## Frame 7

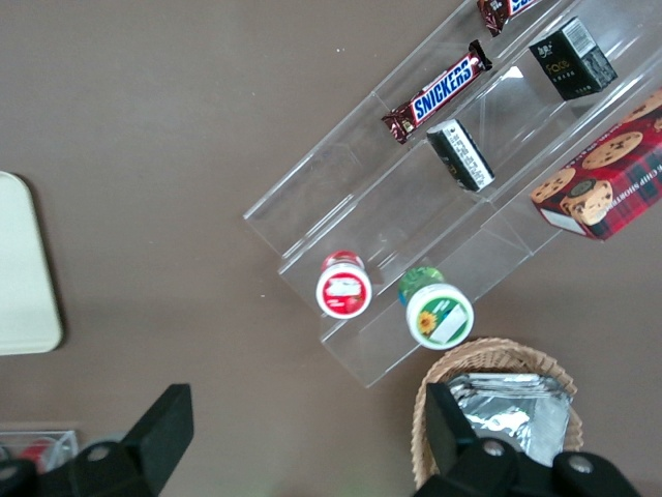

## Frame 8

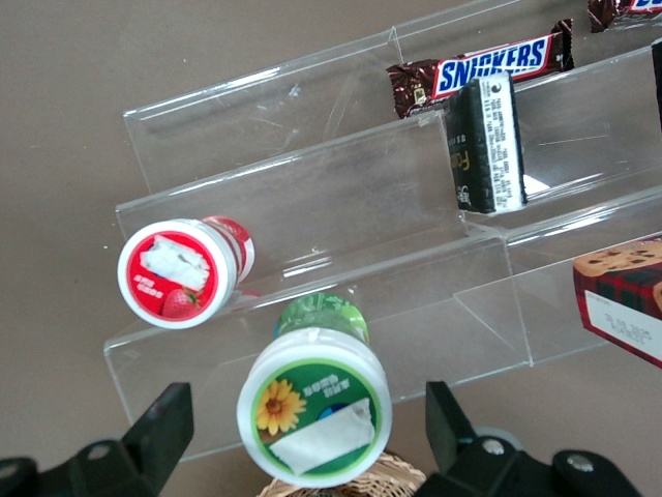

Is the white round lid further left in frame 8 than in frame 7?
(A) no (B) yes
B
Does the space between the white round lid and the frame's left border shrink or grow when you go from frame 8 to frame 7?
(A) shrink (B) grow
B
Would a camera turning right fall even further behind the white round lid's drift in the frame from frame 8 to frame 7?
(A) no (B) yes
A
